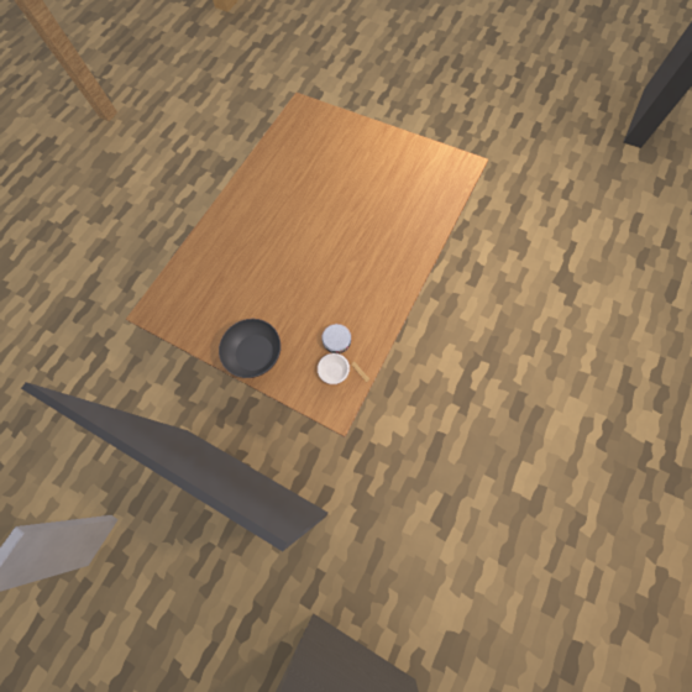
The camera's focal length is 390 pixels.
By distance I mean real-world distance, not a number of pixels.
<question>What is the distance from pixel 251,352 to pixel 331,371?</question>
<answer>10 inches</answer>
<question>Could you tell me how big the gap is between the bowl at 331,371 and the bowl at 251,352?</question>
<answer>4 inches</answer>
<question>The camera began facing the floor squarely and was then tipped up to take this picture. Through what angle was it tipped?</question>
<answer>20 degrees</answer>
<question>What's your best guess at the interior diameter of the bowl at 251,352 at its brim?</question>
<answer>7 inches</answer>
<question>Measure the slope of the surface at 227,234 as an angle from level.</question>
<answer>0 degrees</answer>
